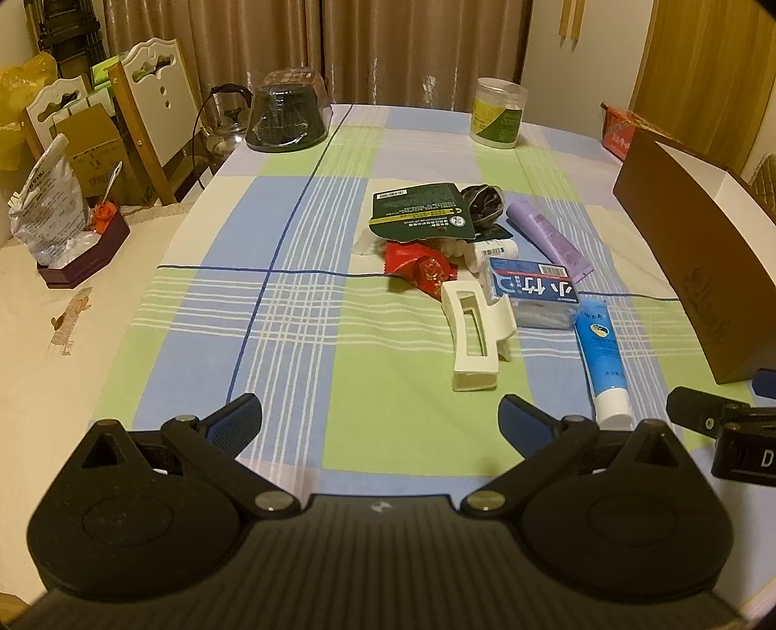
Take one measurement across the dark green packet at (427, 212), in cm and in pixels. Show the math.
Real size ~ 9.0 cm
Opposite edges: (372, 215), (468, 210)
Size in the image = sqrt((468 - 372)**2 + (215 - 210)**2) = 96 px
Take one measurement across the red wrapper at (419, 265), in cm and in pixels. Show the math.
Real size ~ 3.6 cm
Opposite edges: (410, 283), (429, 247)
Size in the image = sqrt((429 - 410)**2 + (283 - 247)**2) = 41 px
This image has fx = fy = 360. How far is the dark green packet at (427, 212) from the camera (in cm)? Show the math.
Depth = focal length * real size / size in the image = 360 * 9.0 / 96 = 33.8 cm
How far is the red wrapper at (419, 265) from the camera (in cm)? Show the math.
Depth = focal length * real size / size in the image = 360 * 3.6 / 41 = 31.6 cm
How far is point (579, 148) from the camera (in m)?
0.551
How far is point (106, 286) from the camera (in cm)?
66.4
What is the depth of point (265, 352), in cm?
26.4
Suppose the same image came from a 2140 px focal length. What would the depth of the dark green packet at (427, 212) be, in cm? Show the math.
Depth = focal length * real size / size in the image = 2140 * 9.0 / 96 = 200.6 cm
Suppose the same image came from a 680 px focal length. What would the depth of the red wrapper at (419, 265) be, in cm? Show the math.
Depth = focal length * real size / size in the image = 680 * 3.6 / 41 = 59.7 cm
